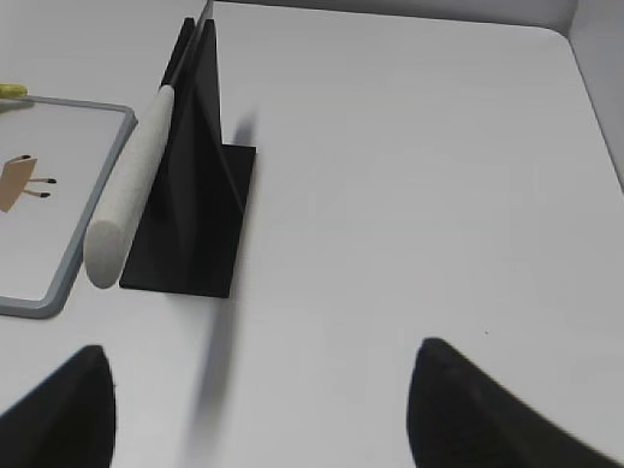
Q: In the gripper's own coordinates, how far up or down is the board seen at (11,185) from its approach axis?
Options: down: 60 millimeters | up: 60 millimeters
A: down: 60 millimeters
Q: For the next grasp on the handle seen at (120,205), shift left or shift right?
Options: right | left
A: left
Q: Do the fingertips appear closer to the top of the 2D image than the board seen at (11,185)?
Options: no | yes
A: no
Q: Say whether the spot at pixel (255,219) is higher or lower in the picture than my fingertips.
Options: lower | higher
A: higher
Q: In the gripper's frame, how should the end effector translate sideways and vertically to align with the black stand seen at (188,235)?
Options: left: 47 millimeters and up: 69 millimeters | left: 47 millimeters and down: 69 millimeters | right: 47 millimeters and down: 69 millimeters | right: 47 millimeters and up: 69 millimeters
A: left: 47 millimeters and down: 69 millimeters
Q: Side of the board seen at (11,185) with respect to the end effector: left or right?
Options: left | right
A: left
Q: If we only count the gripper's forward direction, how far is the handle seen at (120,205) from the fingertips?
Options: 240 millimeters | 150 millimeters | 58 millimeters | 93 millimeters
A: 150 millimeters
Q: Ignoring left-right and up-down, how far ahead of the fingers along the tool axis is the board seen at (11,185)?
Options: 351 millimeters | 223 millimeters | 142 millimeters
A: 351 millimeters
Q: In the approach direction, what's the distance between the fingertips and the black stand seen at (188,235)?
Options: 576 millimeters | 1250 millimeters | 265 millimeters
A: 265 millimeters
